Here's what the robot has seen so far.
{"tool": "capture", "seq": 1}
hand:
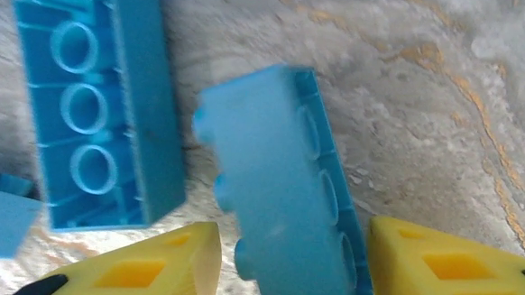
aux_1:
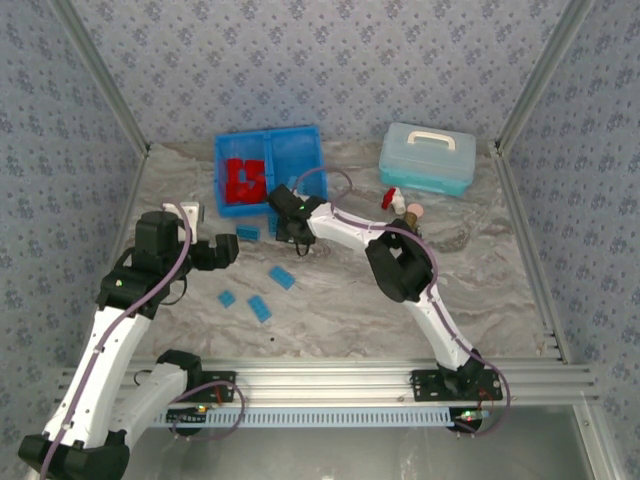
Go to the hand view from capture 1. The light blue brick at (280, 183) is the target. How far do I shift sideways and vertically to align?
Left 3 mm and up 28 mm

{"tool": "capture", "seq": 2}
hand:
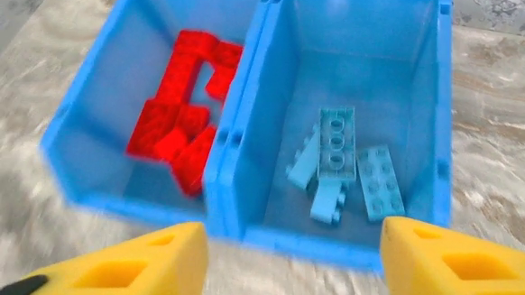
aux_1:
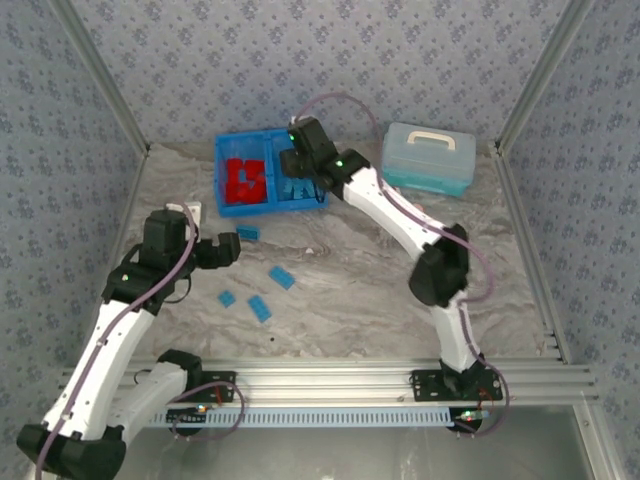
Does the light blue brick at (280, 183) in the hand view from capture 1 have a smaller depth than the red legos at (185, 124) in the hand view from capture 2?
Yes

